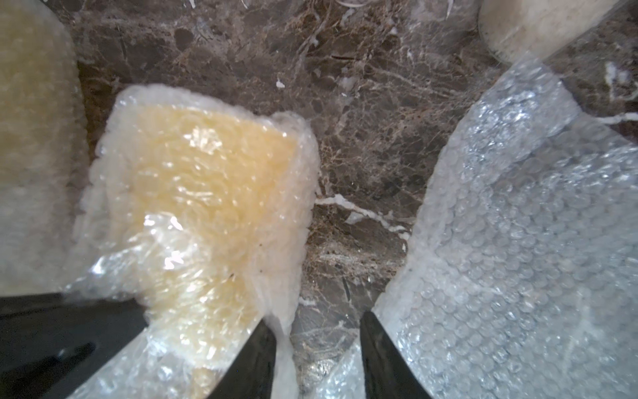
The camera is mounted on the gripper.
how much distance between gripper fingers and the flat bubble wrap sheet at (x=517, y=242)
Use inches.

6.0 in away.

